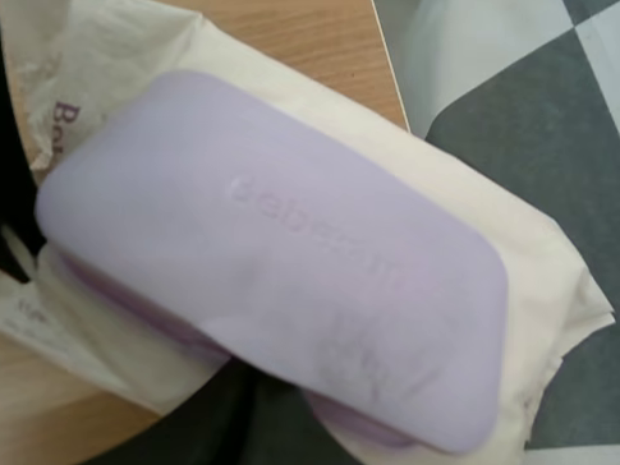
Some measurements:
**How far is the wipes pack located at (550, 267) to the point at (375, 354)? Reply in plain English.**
Roughly 7.1 cm in a straight line.

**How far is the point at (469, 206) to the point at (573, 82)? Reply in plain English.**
Roughly 7.2 cm in a straight line.

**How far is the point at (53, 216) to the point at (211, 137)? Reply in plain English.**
Roughly 3.7 cm in a straight line.

